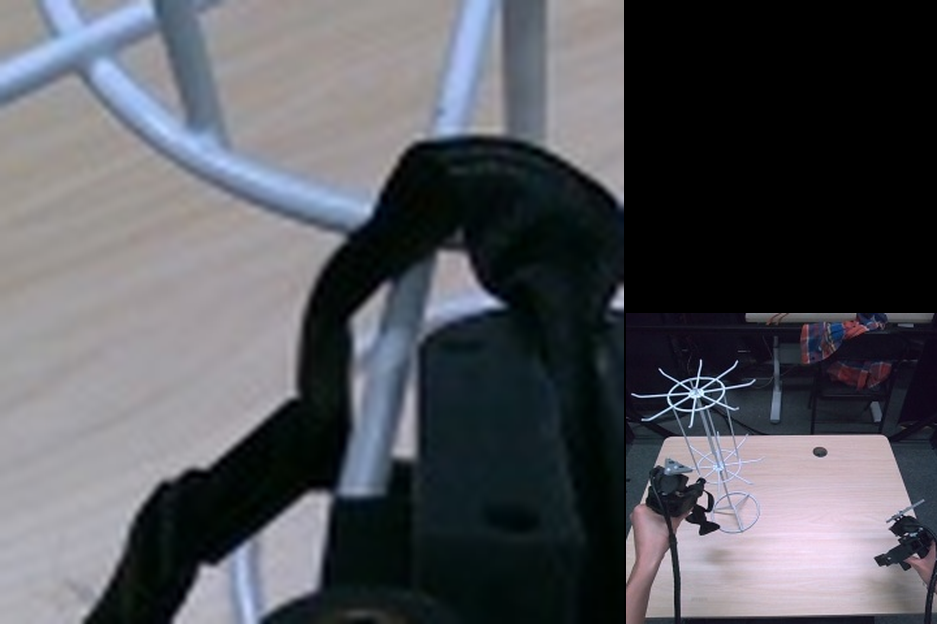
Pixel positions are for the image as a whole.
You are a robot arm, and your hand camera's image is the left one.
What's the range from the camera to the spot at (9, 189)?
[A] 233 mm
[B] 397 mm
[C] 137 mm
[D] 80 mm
[B] 397 mm
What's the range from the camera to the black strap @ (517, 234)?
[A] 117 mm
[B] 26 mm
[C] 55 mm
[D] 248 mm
[A] 117 mm
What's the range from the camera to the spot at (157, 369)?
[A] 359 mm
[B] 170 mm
[A] 359 mm
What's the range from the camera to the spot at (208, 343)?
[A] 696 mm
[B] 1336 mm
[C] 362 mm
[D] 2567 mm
[C] 362 mm
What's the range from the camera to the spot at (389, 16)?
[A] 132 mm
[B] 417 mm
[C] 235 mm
[B] 417 mm
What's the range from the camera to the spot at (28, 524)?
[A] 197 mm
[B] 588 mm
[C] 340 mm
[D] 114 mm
[C] 340 mm
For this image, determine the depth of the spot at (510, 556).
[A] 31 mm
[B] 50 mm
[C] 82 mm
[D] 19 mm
[C] 82 mm
